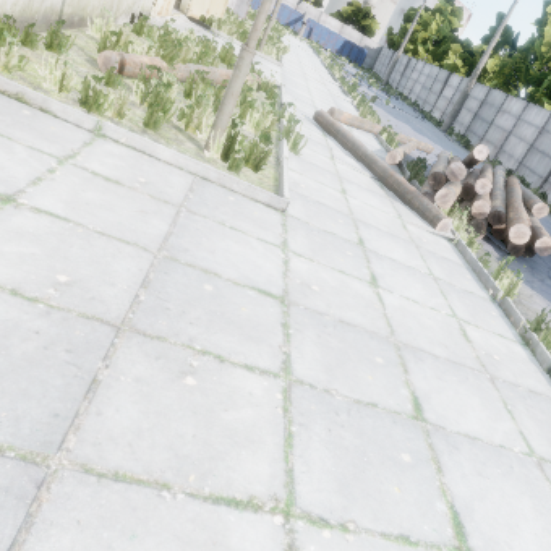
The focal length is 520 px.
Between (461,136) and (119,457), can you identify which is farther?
(461,136)

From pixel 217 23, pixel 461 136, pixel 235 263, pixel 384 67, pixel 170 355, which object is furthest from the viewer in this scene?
pixel 384 67

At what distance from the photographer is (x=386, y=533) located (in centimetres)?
247

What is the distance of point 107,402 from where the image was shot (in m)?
2.57

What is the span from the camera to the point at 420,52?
56517 millimetres

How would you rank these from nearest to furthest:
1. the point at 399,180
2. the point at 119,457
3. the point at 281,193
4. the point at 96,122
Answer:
1. the point at 119,457
2. the point at 96,122
3. the point at 281,193
4. the point at 399,180

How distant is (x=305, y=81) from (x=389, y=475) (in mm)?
18972

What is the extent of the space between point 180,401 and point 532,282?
24.1ft

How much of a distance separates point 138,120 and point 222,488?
5251mm

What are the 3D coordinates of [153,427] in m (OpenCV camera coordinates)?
(-0.56, 0.72, 2.54)

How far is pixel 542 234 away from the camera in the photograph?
29.3 ft

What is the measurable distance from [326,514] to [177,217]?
9.69ft

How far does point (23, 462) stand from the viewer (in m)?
2.15

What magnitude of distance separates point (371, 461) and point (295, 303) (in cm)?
158

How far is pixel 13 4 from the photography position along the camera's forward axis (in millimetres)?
7156

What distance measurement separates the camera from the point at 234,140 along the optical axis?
6.45m

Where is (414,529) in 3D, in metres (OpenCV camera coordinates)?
(0.72, 1.31, 2.56)

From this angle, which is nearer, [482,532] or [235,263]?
[482,532]

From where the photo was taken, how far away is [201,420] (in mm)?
2685

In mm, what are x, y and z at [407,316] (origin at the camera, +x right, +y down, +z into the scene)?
(1290, 402, 4861)

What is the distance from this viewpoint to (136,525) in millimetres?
2077

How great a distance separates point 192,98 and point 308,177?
242 centimetres
